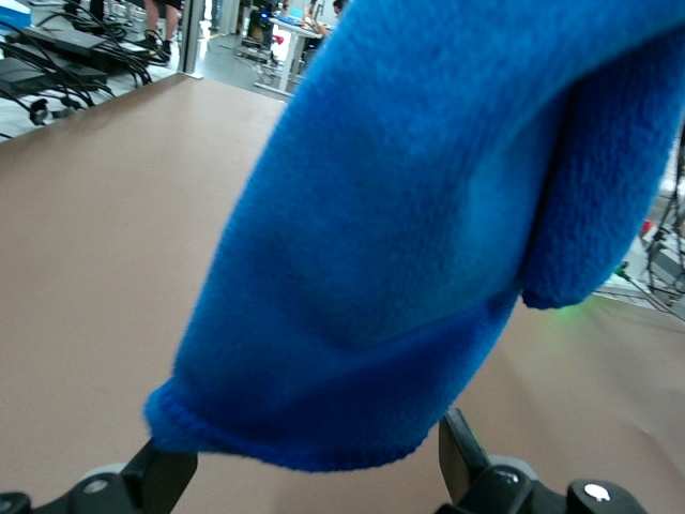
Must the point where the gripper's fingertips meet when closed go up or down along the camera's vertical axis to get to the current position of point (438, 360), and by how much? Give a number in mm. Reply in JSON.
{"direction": "up", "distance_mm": 38}

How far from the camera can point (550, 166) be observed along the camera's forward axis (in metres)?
0.091

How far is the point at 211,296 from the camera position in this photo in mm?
91

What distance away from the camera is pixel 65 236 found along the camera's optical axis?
0.461 metres

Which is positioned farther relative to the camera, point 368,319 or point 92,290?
point 92,290

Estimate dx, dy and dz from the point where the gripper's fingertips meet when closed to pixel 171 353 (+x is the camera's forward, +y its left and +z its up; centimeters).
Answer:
(20.5, 14.5, -2.0)

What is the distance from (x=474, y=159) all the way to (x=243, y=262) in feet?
0.164

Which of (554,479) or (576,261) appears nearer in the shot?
(576,261)

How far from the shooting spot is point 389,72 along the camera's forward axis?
72 millimetres

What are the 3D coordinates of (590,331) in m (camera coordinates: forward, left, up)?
(0.650, -0.386, -0.110)

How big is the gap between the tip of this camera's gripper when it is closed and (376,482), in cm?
19.8

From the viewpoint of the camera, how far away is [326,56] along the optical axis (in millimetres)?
75

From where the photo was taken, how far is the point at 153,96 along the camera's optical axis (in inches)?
39.53

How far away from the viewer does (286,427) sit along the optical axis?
0.106 m

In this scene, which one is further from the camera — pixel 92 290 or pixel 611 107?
pixel 92 290

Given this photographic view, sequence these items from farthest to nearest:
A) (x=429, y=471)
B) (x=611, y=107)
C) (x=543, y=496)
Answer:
1. (x=429, y=471)
2. (x=543, y=496)
3. (x=611, y=107)

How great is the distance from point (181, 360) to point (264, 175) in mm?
49

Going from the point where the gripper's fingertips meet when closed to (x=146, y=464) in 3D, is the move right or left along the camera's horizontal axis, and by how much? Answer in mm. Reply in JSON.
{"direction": "left", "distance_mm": 46}

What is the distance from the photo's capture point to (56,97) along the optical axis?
0.736m

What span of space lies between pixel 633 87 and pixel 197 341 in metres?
0.103

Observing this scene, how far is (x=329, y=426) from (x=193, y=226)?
50.4 centimetres

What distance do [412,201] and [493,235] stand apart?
0.023 m

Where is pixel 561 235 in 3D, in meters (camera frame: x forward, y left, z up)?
(0.091, -0.047, 0.006)

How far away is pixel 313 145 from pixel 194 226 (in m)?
0.522

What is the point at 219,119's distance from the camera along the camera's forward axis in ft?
3.304

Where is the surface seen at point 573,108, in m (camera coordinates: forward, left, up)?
(0.084, -0.046, 0.031)

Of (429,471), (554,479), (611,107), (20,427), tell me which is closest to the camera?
(611,107)
